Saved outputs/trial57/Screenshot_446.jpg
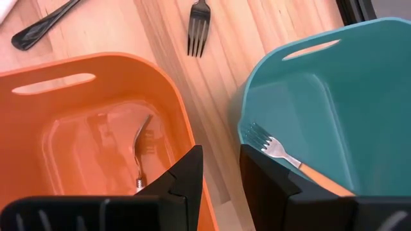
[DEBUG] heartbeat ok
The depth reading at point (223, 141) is 10.9 in.
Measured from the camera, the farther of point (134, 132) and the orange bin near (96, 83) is point (134, 132).
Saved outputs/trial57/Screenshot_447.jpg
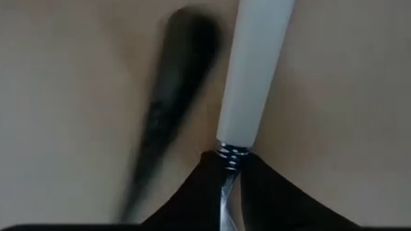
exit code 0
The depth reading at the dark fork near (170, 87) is 4.1 in.
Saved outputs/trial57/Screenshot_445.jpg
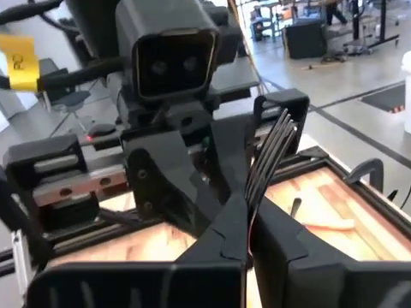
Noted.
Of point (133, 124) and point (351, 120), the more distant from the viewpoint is point (351, 120).
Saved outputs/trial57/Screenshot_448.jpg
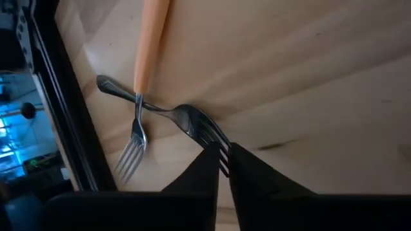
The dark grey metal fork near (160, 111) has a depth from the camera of 5.8 in.
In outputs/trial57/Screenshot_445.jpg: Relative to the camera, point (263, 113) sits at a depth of 7.8 in.
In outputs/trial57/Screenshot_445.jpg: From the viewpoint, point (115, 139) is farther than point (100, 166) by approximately 37.7 in.
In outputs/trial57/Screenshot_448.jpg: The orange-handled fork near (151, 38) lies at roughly 5.4 in from the camera.
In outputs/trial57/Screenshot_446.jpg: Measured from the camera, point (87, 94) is 8.4 in away.
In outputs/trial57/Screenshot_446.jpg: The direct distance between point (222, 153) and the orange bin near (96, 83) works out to 6.6 in.
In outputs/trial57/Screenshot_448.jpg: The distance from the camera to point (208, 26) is 4.4 in.
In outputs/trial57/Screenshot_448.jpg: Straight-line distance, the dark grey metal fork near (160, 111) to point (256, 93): 2.9 in.
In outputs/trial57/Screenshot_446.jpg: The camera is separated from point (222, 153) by 10.8 in.
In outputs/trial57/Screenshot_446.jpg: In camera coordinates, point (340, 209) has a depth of 1.6 in.
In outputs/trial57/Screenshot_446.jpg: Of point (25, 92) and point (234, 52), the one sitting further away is point (234, 52).
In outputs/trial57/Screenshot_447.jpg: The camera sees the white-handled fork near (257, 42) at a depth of 3.7 in.
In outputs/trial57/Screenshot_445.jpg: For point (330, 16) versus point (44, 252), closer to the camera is point (44, 252).
